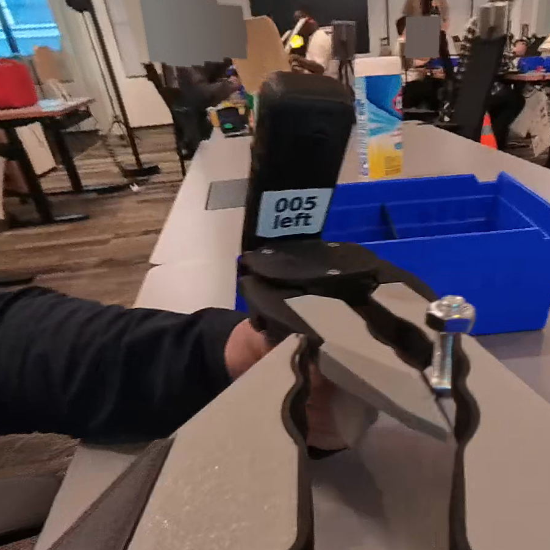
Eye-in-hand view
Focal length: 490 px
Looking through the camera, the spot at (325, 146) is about 26.4 cm away.
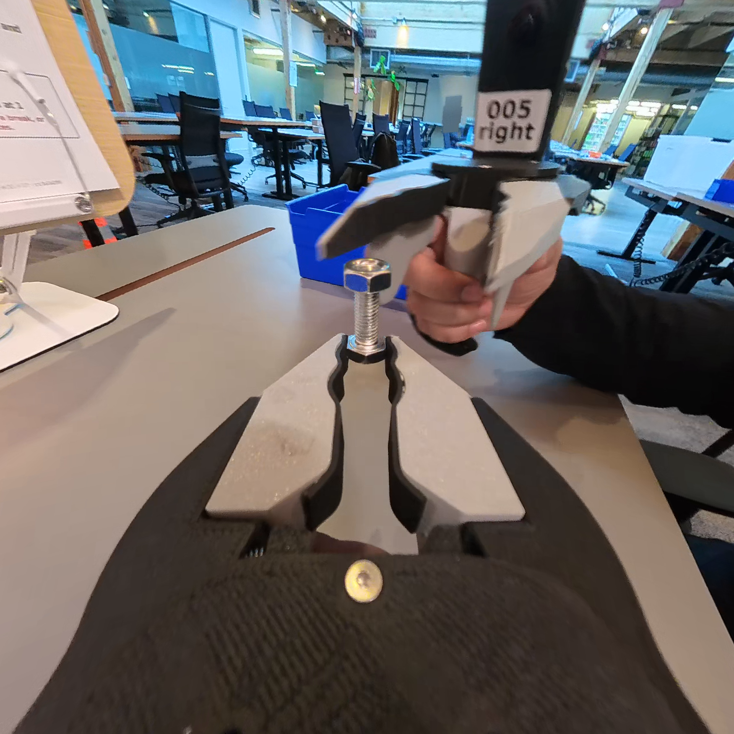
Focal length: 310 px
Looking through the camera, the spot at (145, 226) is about 289.4 cm away.
